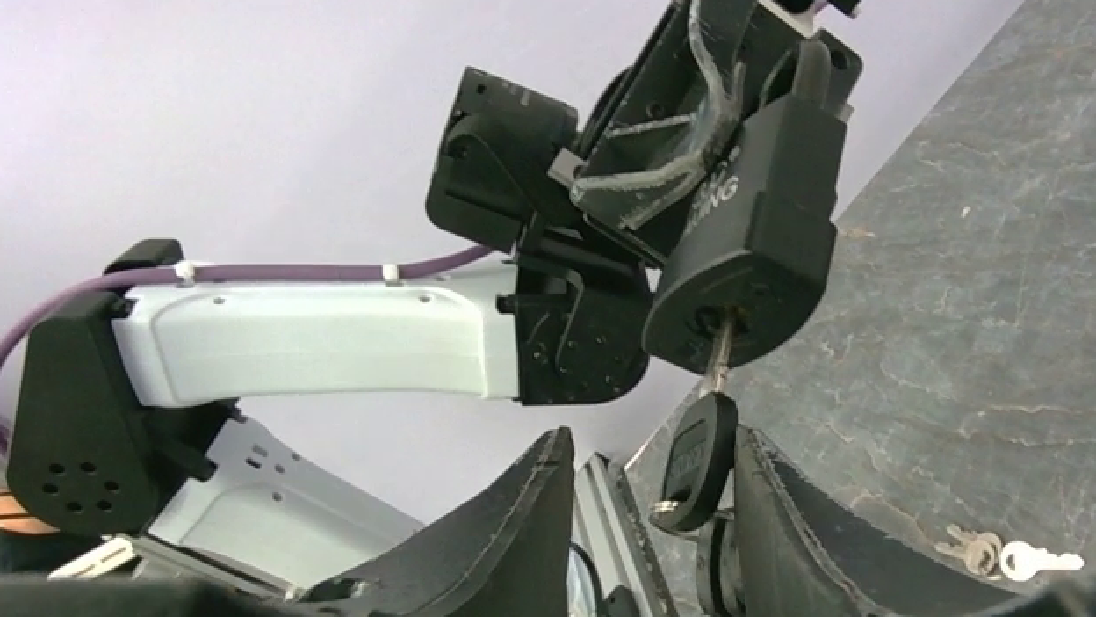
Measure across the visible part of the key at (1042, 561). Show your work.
Physical size: about 4.0 cm
Endpoints: (1000, 561), (1082, 561)
Apparent size = 1082 - 1000 = 82 px
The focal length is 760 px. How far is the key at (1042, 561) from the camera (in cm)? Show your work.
Depth = focal length * physical size / apparent size = 760 * 4.0 / 82 = 37.1 cm
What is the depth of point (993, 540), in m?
0.410
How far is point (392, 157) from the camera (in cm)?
66.7
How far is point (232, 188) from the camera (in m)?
0.644
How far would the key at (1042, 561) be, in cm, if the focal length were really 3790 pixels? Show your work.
Depth = focal length * physical size / apparent size = 3790 * 4.0 / 82 = 184.9 cm
